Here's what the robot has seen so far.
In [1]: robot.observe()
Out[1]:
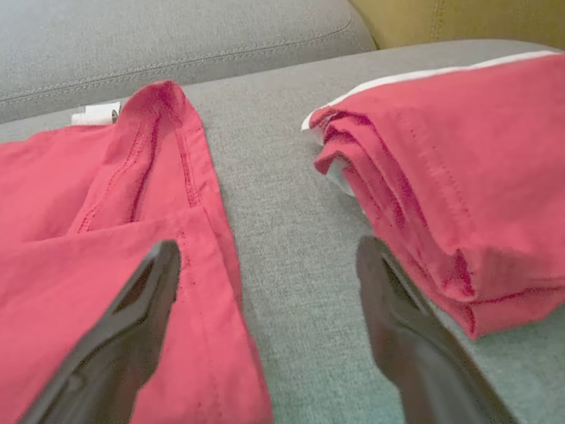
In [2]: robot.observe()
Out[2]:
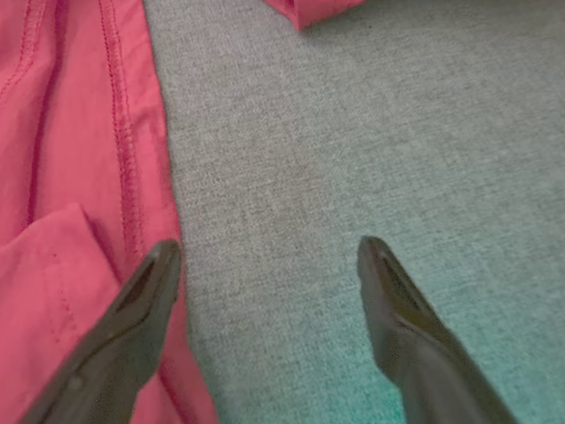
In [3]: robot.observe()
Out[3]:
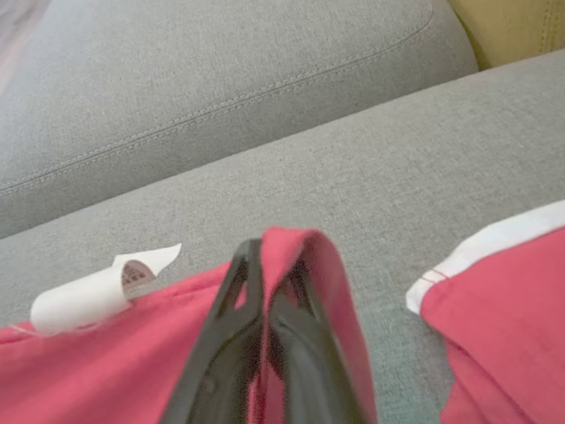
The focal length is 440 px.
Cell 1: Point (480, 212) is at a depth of 14.8 cm.
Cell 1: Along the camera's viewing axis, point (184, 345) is 13.6 cm out.
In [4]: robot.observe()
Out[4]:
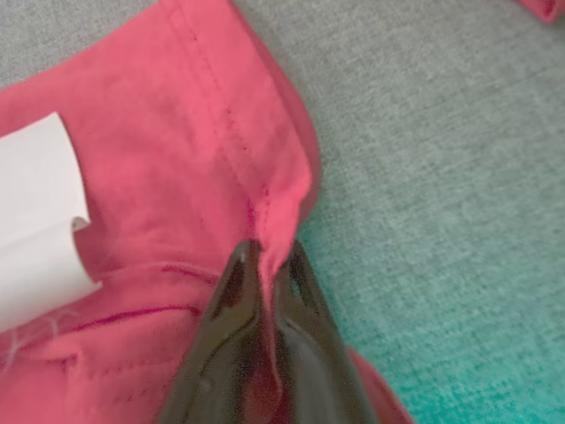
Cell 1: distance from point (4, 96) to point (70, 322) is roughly 39.5 cm
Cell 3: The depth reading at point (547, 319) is 11.9 cm.
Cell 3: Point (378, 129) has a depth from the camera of 26.8 cm.
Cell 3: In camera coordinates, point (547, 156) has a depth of 21.2 cm.
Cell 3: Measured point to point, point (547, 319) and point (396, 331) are 5.9 cm apart.
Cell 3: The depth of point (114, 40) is 48.0 cm.
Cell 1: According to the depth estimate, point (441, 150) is 15.7 cm from the camera.
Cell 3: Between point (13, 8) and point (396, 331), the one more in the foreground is point (396, 331).
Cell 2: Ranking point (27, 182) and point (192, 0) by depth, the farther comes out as point (192, 0).
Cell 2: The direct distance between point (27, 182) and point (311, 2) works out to 10.7 cm.
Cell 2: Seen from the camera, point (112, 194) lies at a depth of 12.7 cm.
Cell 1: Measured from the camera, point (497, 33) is 44.9 cm away.
